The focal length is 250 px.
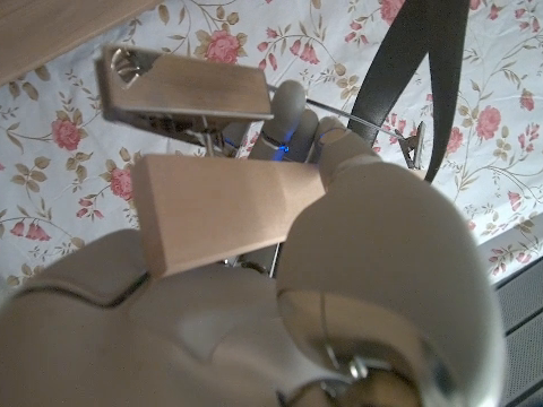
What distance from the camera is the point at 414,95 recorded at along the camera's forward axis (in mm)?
535

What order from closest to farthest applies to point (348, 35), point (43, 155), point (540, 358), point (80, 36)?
point (80, 36) < point (43, 155) < point (348, 35) < point (540, 358)

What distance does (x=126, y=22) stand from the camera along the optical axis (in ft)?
1.313

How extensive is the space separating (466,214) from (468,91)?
25.1 centimetres

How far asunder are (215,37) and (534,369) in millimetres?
1612

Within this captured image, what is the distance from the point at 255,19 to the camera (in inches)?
17.75

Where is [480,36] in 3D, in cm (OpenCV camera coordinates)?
(42.2, -31.2, 54.0)

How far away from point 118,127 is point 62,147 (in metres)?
0.099

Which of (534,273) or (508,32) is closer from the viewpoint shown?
(508,32)

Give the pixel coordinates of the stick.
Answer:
(217, 215)

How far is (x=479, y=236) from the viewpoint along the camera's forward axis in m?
0.639

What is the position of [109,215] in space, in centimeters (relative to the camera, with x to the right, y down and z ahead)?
(-30.9, 2.1, 46.4)

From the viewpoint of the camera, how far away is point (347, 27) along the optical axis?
48.6 centimetres

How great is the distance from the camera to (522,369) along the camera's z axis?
1.079 meters

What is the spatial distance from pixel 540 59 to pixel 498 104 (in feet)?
0.390

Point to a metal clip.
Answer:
[182, 92]

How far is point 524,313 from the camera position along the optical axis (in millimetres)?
1238

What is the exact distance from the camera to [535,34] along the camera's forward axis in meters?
0.563

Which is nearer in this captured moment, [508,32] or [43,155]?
[43,155]
